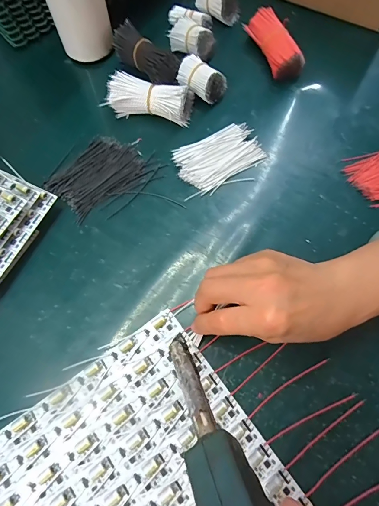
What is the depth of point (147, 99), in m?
0.357
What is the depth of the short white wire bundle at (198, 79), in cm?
38.4
